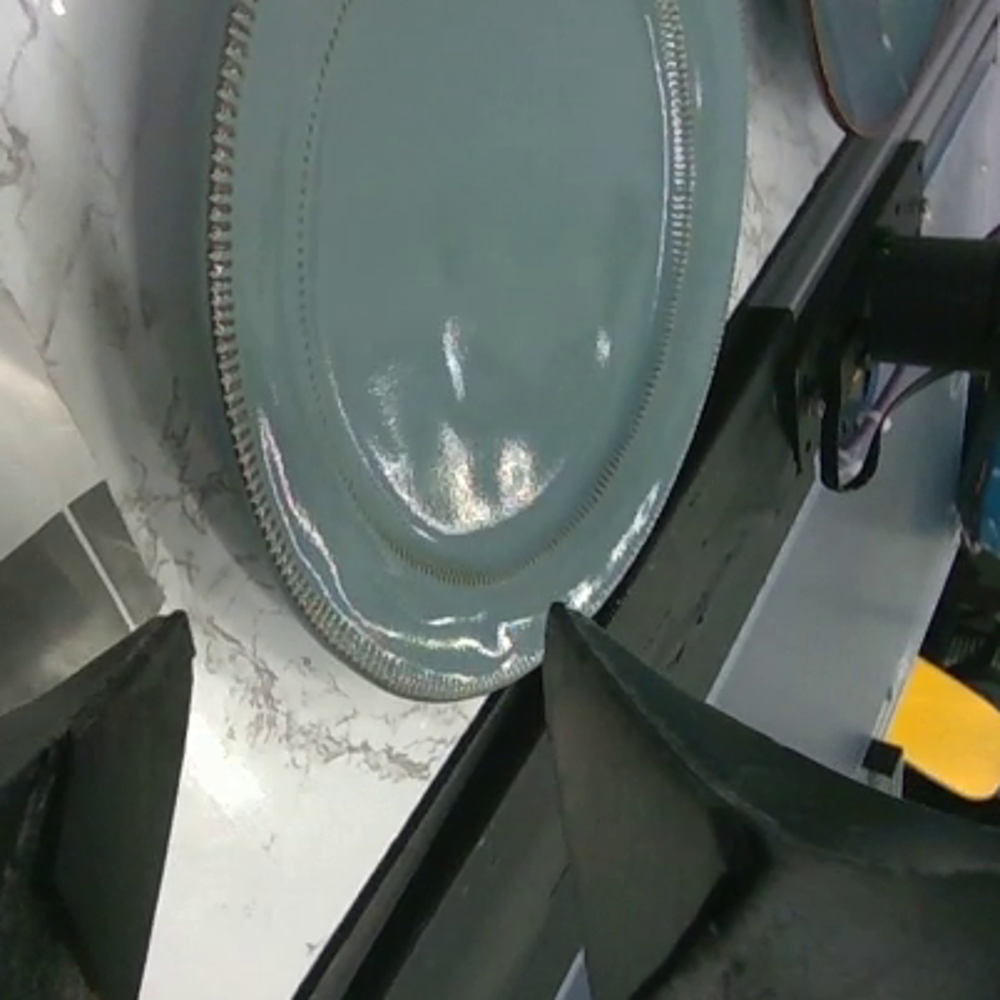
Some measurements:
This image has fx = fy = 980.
What is the distance that the fingertips are from the plate at pixel <476, 143>, in mm? No need to be exact. 133 millimeters
